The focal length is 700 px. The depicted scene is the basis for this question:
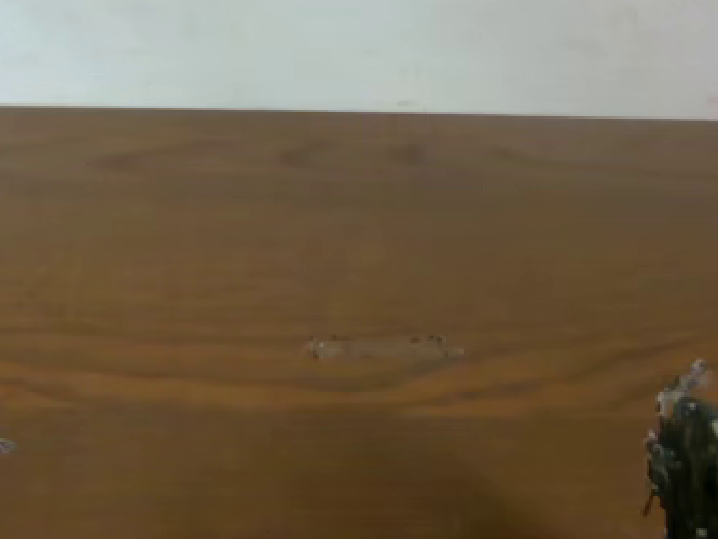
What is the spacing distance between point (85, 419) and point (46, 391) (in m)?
0.028

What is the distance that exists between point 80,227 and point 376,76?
0.935ft

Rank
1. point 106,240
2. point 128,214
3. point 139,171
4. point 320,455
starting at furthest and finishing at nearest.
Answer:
point 139,171
point 128,214
point 106,240
point 320,455

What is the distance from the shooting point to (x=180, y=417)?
1.037 ft

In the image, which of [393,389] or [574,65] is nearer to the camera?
[393,389]

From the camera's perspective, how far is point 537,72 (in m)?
0.601

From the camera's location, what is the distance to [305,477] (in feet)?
0.971

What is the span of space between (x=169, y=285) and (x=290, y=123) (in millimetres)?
237

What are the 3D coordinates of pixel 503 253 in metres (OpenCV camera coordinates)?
(0.088, -0.011, 0.446)

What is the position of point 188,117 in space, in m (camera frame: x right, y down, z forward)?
(-0.145, -0.130, 0.578)

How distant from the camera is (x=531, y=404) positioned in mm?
343

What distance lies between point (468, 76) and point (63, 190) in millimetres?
344

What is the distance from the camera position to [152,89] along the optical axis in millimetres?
579

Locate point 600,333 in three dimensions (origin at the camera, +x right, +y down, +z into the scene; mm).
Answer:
(127, 33, 390)

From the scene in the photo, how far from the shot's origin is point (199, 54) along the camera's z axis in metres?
0.567

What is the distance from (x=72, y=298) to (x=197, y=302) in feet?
0.229

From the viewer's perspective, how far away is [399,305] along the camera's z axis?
397 mm

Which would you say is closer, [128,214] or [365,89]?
[128,214]

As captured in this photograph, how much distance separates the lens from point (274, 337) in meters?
0.366

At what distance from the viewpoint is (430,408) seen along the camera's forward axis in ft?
1.098

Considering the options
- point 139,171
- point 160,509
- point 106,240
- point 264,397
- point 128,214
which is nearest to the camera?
point 160,509

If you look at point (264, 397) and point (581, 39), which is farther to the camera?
point (581, 39)
